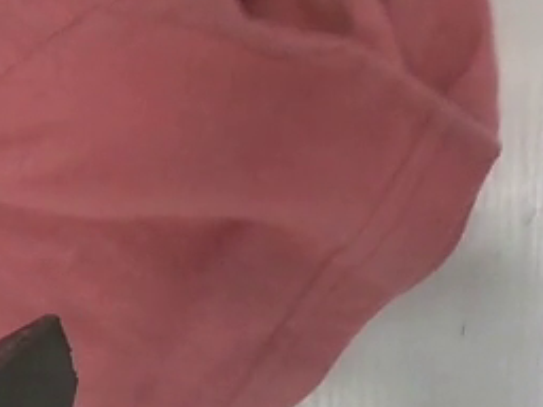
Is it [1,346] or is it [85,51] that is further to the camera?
[85,51]

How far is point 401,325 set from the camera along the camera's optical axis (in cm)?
25.0

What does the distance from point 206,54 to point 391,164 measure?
63mm

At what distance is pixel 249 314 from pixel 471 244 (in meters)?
0.071

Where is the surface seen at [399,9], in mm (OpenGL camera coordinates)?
(39, 58, -247)

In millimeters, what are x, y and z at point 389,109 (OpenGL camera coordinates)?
(34, 27, -234)

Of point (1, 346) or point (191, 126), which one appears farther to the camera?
point (191, 126)

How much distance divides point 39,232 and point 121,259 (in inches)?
1.13

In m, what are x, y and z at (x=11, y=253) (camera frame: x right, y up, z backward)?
(-0.083, -0.016, -0.265)

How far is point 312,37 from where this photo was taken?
0.238m

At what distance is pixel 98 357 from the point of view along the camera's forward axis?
26.1 cm

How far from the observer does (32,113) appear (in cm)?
25.1

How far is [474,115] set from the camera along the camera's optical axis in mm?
239

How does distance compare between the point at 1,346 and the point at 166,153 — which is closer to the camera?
the point at 1,346

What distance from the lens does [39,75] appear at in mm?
251

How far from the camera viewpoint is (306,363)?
0.816 feet

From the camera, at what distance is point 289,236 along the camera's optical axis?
0.801 feet

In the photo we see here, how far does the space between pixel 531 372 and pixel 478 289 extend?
0.030 metres

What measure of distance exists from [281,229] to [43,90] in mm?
83

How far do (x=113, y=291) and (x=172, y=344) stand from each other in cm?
2.5

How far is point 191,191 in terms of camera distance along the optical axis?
24.6 centimetres
